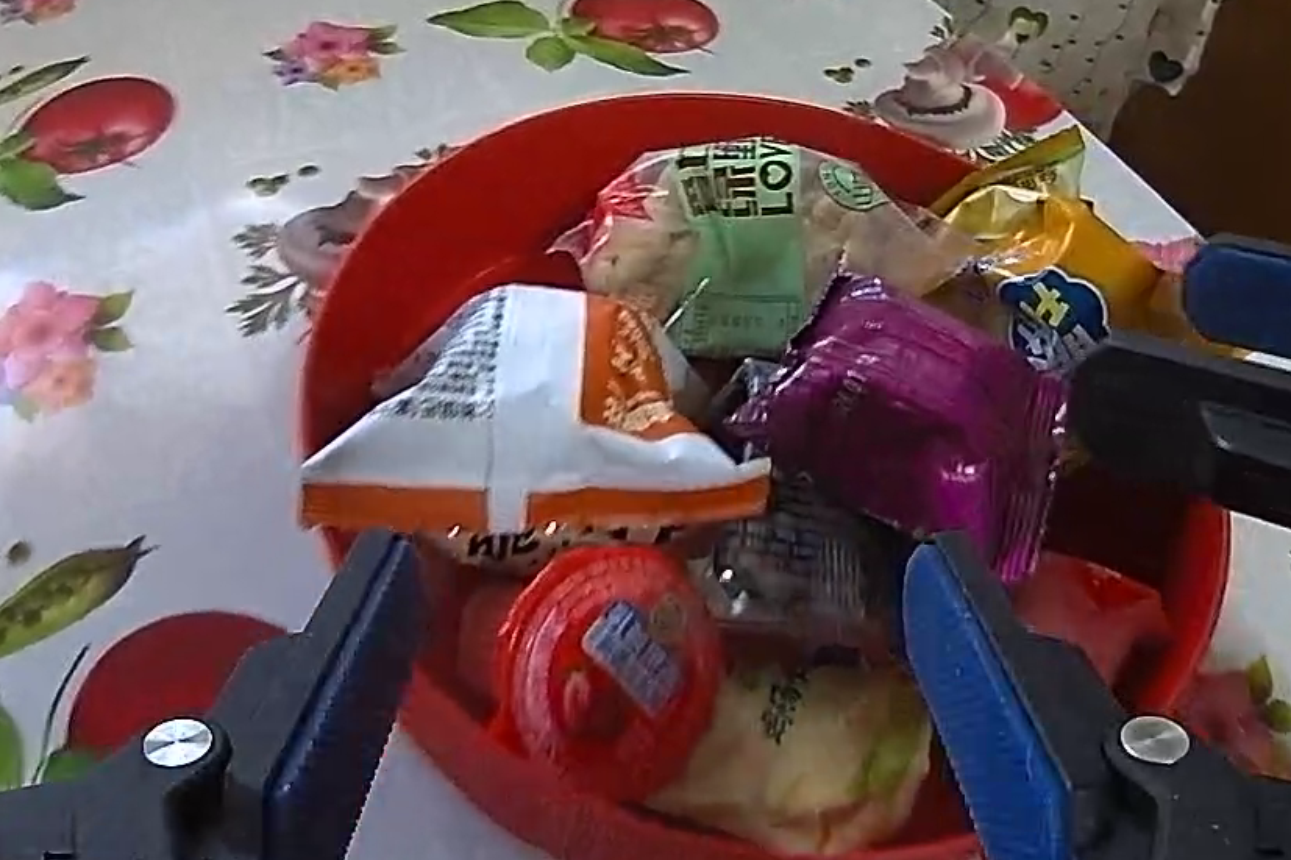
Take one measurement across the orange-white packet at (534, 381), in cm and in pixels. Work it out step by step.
Real span ~ 4.8 cm
Edge pixels: (534, 286), (534, 529)
Span in pixels = 529 - 286 = 243 px
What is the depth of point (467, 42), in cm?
39.6
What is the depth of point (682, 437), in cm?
17.8
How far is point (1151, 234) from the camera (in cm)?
34.7
